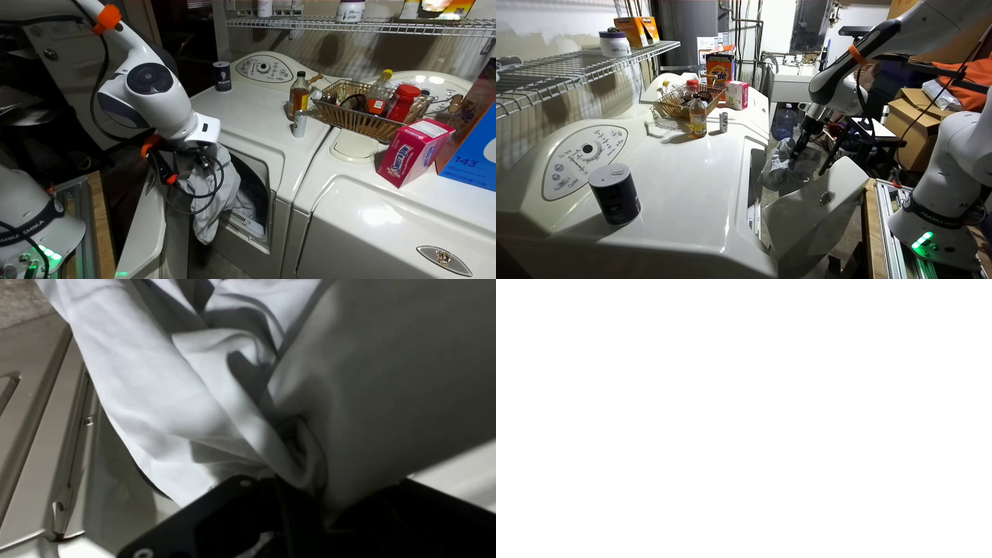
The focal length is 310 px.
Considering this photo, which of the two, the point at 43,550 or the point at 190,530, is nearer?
the point at 190,530

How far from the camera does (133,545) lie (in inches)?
3.46

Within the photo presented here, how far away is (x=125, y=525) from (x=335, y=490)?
312 millimetres

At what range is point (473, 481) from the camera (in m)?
0.330

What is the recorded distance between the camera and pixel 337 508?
114mm

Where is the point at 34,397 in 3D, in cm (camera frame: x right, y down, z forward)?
(-35.3, -3.6, 51.0)

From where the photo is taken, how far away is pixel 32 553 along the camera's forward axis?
10.88 inches

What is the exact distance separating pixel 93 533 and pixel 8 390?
1.306 feet

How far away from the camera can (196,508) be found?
105 millimetres

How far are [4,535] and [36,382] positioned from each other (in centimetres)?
34.7

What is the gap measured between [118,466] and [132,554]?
38.7cm

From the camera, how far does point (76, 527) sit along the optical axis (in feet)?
1.017

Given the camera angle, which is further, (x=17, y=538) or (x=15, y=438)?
(x=15, y=438)

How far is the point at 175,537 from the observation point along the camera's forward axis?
9.0cm

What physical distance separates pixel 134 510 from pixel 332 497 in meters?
0.330

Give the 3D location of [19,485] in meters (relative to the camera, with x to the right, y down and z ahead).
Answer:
(-0.258, 0.076, 0.347)

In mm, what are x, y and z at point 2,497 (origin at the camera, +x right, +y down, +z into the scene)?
(-268, 86, 335)

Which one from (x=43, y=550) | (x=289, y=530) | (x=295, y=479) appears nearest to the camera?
(x=289, y=530)

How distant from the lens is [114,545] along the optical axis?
0.322 m

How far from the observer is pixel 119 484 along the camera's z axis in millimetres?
408

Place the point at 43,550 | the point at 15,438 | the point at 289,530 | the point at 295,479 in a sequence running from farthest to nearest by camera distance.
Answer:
the point at 15,438 → the point at 43,550 → the point at 295,479 → the point at 289,530

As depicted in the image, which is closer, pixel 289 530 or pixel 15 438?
pixel 289 530

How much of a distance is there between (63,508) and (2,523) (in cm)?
5.5
